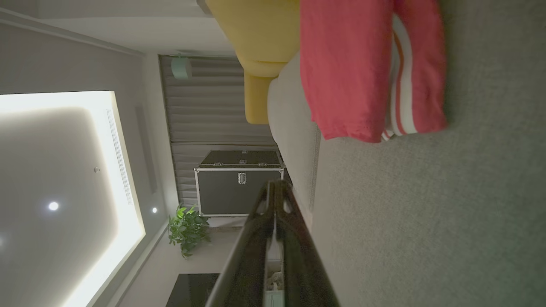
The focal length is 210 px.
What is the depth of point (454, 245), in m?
0.121
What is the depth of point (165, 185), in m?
3.951
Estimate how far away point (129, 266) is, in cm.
294.8
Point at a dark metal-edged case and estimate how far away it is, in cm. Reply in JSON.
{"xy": [239, 183], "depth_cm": 280.7}
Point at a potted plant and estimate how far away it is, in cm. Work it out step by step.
Pixel: (186, 228)
Opposite edges: (174, 216), (201, 243)
Size in the image = √((201 - 174)² + (243 - 216)²) = 38 px
Actual size ≈ 62.5 cm
Distance = focal length × actual size / size in the image = 210 × 62.5 / 38 = 345.4 cm
